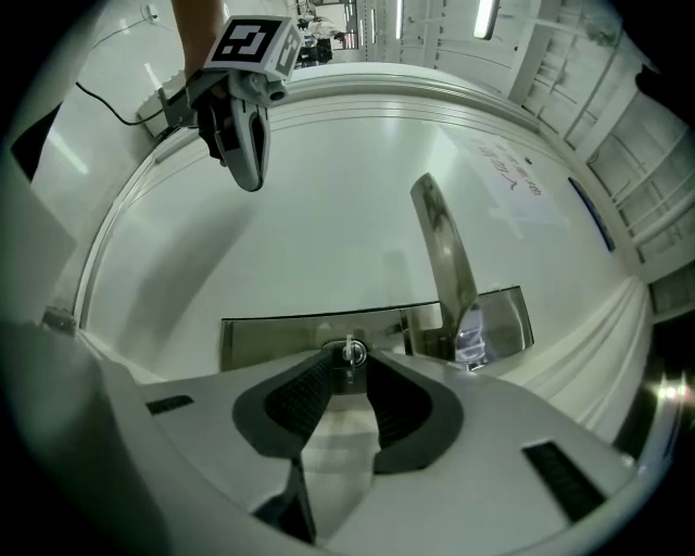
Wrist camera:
Is pixel (422,163) at a shallower depth than pixel (291,316)? (Y/N)
N
The steel lock plate at (272,337) is how far from the camera in inches? A rough figure will do. Reply in plain English.
About 5 inches from the camera.
What distance is pixel (337,302) from the camera at in inches? A rough figure will do. Reply in plain English.
Its depth is about 6 inches.
Locate a lever handle and estimate the distance from the camera (inches).
(445,261), 4 inches
